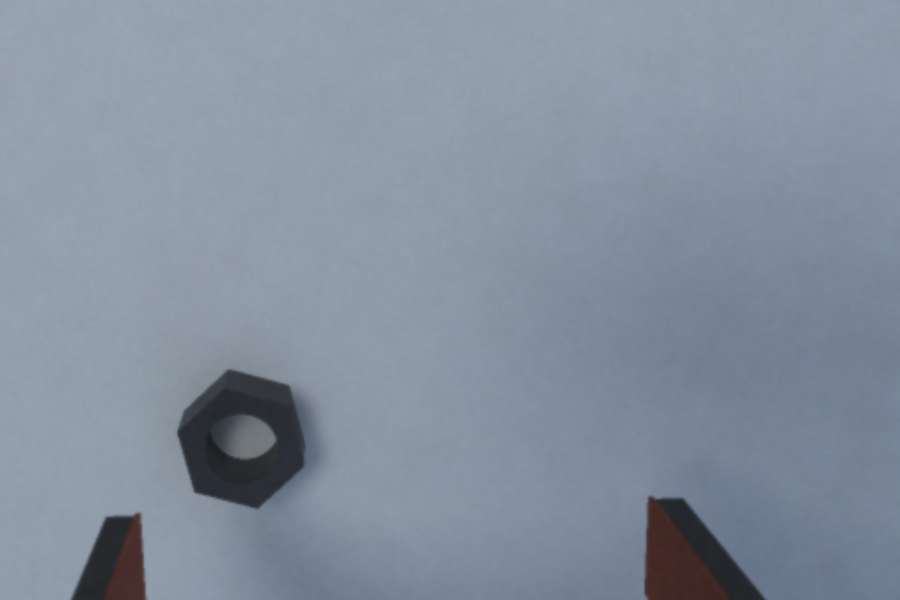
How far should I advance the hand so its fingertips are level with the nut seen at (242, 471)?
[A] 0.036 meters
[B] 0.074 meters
A
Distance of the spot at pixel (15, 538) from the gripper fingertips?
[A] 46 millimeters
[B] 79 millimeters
B
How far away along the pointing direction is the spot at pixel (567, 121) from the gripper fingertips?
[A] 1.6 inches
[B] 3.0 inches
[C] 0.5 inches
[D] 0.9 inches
A
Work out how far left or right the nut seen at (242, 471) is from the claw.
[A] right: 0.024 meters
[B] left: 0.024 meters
B
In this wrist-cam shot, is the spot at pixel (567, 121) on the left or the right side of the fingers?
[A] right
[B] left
A
